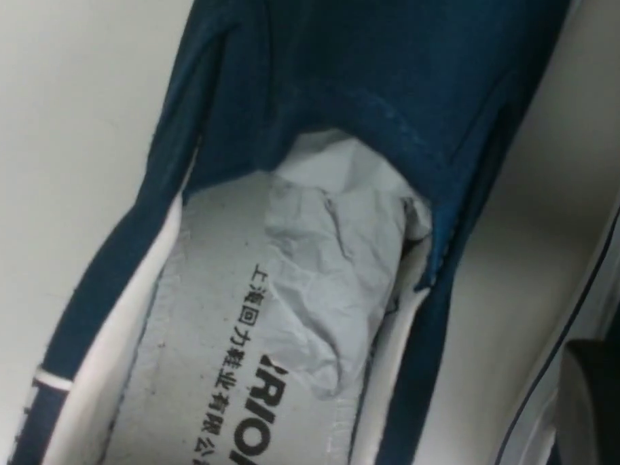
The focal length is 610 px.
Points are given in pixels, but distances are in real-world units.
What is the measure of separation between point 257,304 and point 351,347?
1.03 inches

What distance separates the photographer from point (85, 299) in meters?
0.118

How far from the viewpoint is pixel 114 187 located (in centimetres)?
17.8

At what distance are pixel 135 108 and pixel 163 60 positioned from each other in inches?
0.62

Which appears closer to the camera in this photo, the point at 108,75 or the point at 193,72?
the point at 193,72

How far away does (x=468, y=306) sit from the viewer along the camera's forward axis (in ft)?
0.540

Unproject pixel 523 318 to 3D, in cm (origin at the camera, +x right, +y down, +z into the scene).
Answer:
(5.8, 2.3, 16.3)

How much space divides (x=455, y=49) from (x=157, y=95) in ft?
0.348

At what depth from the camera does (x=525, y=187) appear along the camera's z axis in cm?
16.1

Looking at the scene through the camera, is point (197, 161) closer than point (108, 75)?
Yes

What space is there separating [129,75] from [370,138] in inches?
4.37

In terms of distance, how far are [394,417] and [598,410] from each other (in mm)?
36

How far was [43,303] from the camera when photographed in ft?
0.582

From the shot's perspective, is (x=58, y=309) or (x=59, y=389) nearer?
(x=59, y=389)

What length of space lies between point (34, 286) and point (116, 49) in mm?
71

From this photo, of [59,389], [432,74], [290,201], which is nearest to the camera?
[432,74]

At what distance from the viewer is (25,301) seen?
0.583 feet

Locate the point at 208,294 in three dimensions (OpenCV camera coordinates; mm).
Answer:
(-25, 16, 156)

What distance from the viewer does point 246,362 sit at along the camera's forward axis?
0.155 metres

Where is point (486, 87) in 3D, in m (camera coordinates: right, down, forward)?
(0.031, -0.025, 0.105)

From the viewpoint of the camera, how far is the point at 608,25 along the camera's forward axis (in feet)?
0.515

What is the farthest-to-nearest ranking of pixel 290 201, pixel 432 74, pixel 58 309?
pixel 58 309, pixel 290 201, pixel 432 74

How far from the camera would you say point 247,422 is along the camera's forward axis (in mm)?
154
